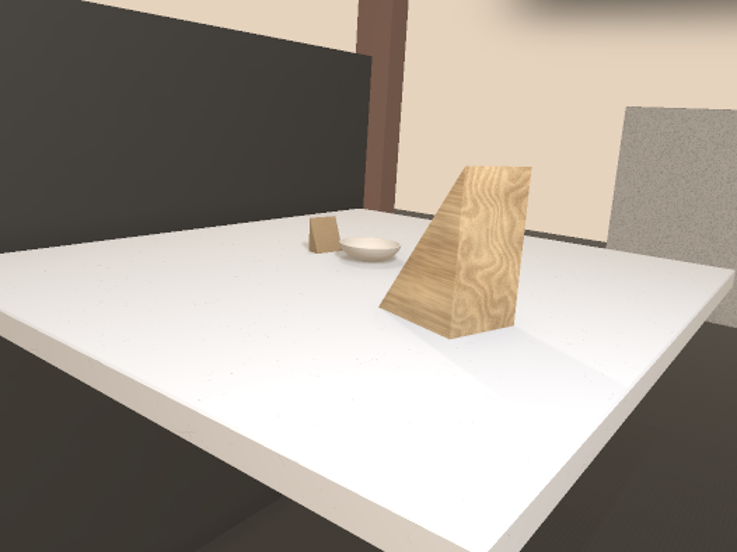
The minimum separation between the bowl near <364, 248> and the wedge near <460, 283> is 159mm.
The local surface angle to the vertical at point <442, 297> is 0 deg.
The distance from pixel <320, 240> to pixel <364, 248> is 102mm.
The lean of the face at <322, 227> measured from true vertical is 23 deg.
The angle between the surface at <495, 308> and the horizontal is 90 deg.
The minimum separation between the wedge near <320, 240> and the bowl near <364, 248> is 27mm.
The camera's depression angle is 14 deg.
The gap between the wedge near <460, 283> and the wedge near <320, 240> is 260mm.
